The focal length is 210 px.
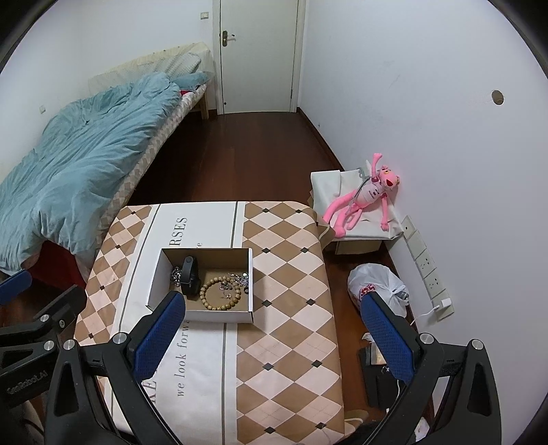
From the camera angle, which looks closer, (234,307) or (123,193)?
(234,307)

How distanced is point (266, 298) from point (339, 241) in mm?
543

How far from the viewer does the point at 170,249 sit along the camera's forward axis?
1.207 ft

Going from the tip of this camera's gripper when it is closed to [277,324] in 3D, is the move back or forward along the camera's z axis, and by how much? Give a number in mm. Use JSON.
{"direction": "forward", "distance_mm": 228}

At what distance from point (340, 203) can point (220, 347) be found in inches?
30.81

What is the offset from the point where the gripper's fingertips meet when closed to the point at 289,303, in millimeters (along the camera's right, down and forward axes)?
(32, 97, 255)

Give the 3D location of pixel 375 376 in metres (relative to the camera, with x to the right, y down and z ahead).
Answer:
(0.392, 0.546, 0.593)

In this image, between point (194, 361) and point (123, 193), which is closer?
point (194, 361)

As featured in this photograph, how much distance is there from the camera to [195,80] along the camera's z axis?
143.7 cm

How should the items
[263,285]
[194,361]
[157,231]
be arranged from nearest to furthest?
[194,361] < [263,285] < [157,231]

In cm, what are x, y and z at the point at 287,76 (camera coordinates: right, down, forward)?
(16.3, -174.8, 187.5)

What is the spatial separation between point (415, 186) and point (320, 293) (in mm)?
620

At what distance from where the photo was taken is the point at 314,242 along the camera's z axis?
477 mm

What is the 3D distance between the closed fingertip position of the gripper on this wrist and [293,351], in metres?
0.261

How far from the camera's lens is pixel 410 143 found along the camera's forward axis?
65.7 cm

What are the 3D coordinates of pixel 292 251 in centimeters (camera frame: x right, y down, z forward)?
(4.3, 3.9, 46.0)

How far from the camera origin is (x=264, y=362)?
1.023 feet

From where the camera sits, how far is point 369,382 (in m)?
0.583

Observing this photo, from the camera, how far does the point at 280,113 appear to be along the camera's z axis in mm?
2225

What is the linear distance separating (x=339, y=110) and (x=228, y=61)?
1411 millimetres

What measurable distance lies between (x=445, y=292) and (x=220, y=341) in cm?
72.7

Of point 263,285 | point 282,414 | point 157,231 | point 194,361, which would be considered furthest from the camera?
point 157,231

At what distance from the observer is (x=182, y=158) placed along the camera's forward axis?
4.988 feet

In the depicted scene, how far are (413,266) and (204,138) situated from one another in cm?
189.0

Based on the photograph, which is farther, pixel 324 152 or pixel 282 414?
pixel 324 152

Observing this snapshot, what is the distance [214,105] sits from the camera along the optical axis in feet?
6.768

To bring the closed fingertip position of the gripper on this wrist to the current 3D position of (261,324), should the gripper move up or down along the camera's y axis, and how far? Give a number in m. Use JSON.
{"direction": "down", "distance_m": 0.128}
